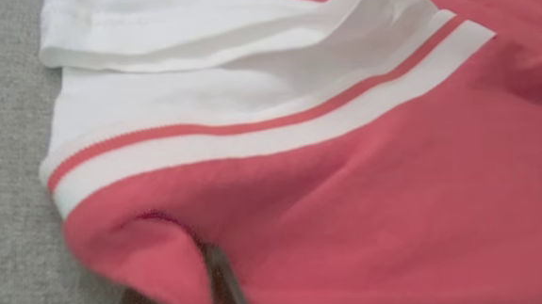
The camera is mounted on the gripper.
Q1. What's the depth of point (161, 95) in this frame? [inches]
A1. 4.7 in

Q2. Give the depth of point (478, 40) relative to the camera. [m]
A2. 0.175 m

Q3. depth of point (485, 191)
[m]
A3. 0.133 m

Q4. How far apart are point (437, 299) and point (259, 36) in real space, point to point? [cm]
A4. 8.6 cm

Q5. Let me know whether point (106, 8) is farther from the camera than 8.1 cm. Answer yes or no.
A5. yes

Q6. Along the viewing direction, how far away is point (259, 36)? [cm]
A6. 14.2 cm

